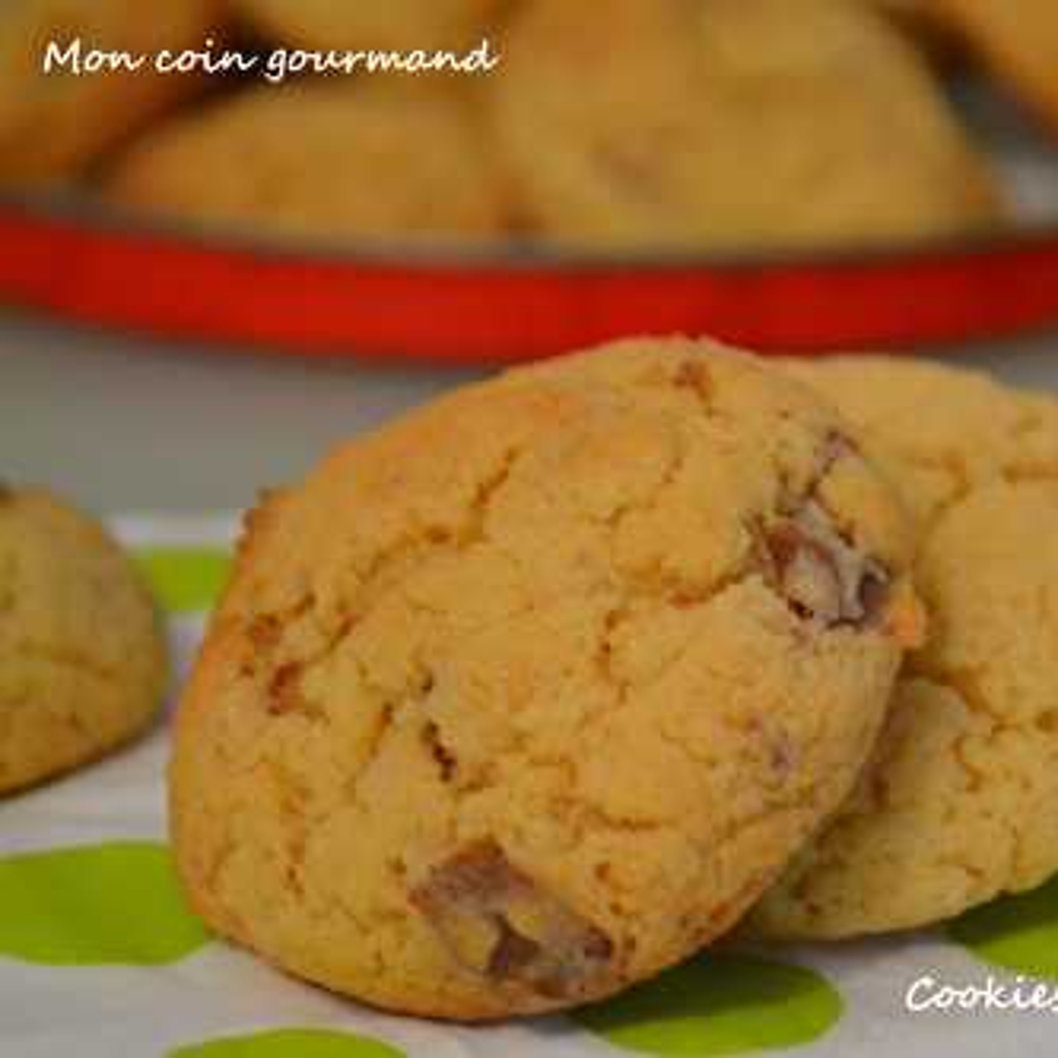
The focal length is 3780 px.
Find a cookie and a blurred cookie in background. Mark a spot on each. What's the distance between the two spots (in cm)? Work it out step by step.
Cookie: at (541, 684), depth ≈ 32.8 cm
Blurred cookie in background: at (319, 163), depth ≈ 56.7 cm
Offset in the image plane ≈ 8.4 cm
Depth offset = 56.7 - 32.8 = 23.9 cm
Straight-line distance = √(offset in the image plane² + depth offset²) = √(8.4² + 23.9²) = 25.3 cm
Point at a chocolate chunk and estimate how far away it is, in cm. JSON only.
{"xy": [513, 926], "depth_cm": 32.6}
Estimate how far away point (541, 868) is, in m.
0.325
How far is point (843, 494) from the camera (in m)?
0.339
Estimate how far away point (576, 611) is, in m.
0.330
